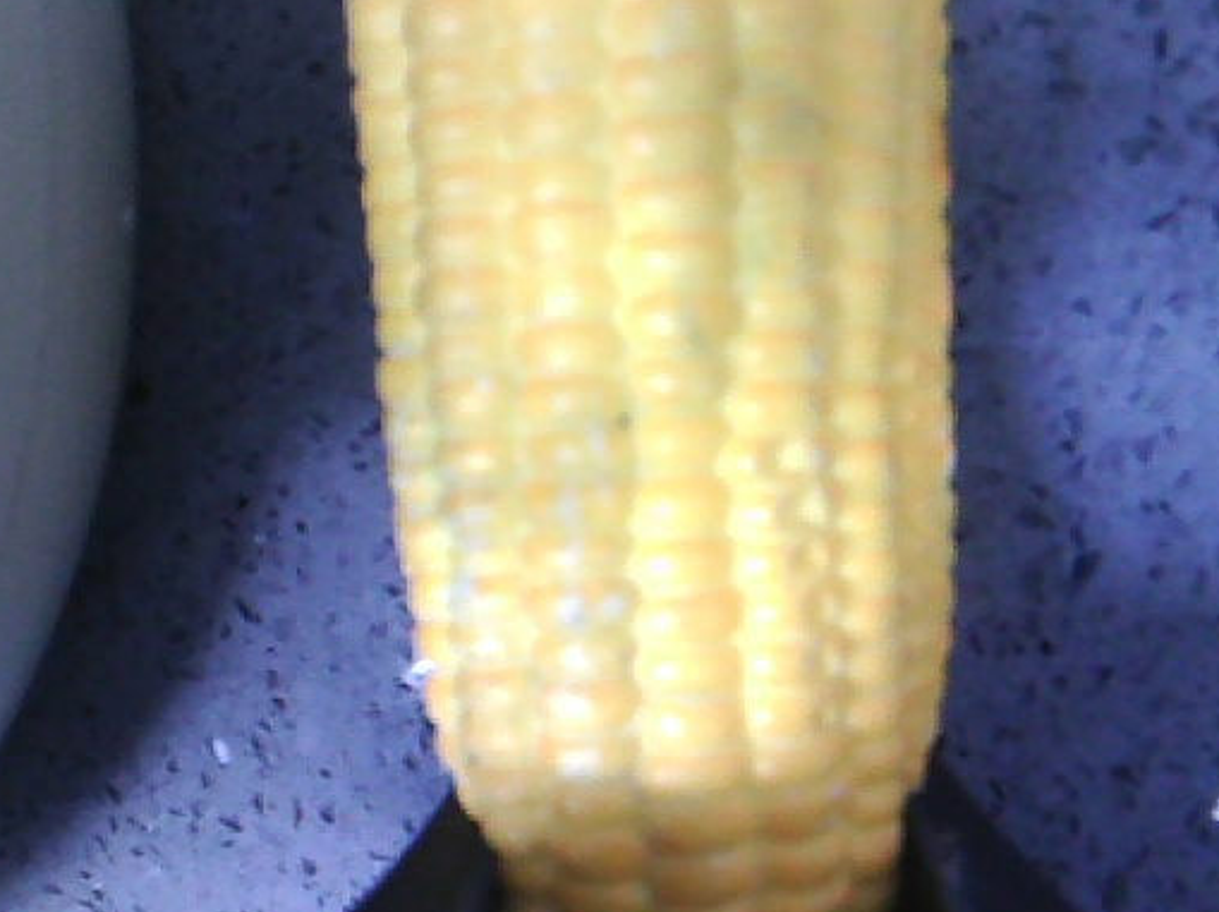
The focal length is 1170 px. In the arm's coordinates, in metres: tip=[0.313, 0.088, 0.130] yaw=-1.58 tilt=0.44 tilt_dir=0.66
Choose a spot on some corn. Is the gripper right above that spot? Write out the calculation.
Corn: pixel (662, 432)
Going straight down, the gripper lands at: (718, 775)
Gap right in the image ≈ 0.010 m (as if seen from straight overhead; perspective puts the point's pixel left of the landing spot)
Gap up in the image ≈ 0.037 m
Image right, in the arm's axes = (cos(yaw), sin(yaw)) = (cos(-1.58), sin(-1.58)) = (-0.009, -1.000)
Image up, in the arm's axes = (-sin(yaw), cos(yaw)) = (1.000, -0.009)
Move = gap right · image right + gap up · image up = 0.010 · (-0.009, -1.000) + 0.037 · (1.000, -0.009) = (0.037, -0.010) m
New position = tip + move = (0.313, 0.088) + (0.037, -0.010) = (0.350, 0.078) m
Length of the move = √(0.037² + (-0.010)²) = 0.038 m
Lined up (within 0.02 m)? 0.038 ≥ 0.02, so no
